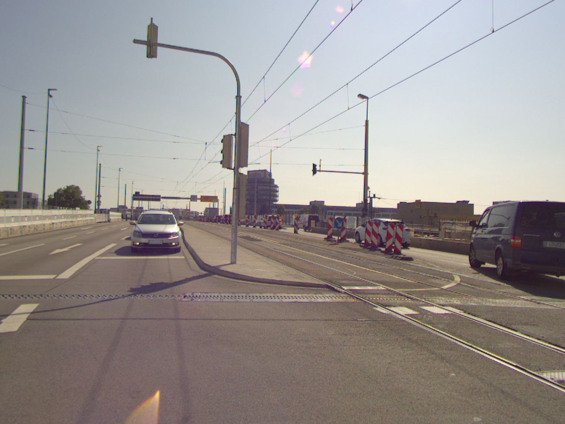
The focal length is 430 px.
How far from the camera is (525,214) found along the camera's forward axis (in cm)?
1047

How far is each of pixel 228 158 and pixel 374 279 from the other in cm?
498

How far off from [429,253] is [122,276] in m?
12.5

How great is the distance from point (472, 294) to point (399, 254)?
7.22 meters

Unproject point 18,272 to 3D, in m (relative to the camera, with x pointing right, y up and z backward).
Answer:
(-6.08, -1.34, -9.48)

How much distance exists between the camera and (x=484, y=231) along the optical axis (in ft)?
42.1

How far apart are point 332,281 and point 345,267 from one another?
2.57 metres

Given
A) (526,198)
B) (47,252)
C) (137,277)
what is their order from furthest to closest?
1. (47,252)
2. (526,198)
3. (137,277)

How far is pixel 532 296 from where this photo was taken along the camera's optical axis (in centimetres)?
848

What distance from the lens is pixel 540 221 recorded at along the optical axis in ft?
34.0

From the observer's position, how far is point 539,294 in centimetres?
866

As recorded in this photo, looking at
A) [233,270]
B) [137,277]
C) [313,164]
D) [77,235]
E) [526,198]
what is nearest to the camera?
[137,277]

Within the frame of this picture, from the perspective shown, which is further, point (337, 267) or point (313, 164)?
point (313, 164)

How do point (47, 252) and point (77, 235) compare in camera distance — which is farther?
point (77, 235)

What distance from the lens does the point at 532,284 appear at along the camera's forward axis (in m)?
9.78

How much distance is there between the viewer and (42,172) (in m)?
38.2

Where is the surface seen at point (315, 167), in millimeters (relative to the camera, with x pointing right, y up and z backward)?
(2812, 3702, -37580)

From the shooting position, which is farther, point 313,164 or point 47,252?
point 313,164

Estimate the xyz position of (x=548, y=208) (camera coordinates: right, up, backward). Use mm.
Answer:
(5978, 84, -10254)

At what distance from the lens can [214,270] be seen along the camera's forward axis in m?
10.2

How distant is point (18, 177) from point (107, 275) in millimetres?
27945

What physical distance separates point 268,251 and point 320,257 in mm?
2075

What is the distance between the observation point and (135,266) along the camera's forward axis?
10.6 m
